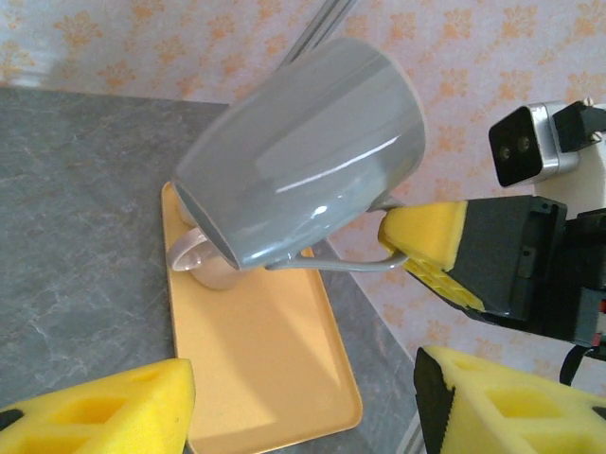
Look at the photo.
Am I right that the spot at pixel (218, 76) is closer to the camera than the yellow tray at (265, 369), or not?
No.

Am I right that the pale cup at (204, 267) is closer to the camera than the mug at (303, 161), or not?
No.

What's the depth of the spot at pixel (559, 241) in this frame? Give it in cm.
18.3

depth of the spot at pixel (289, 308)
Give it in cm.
56.9

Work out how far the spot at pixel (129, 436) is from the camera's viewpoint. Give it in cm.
6.2

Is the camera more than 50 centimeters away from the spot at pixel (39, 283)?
No.

